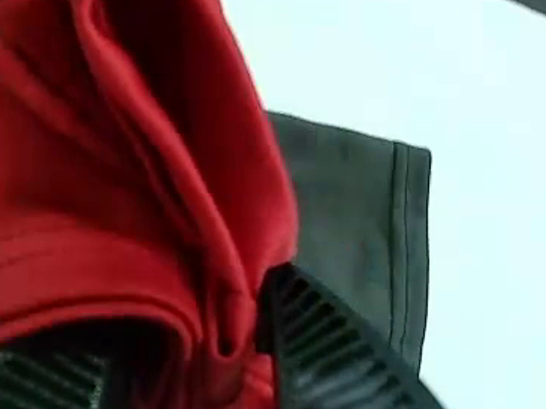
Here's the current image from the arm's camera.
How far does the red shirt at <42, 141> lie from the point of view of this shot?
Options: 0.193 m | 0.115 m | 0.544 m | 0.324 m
0.115 m
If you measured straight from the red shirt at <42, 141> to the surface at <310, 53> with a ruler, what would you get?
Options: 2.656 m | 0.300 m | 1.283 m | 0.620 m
0.300 m
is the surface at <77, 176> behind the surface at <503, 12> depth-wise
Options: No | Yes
No
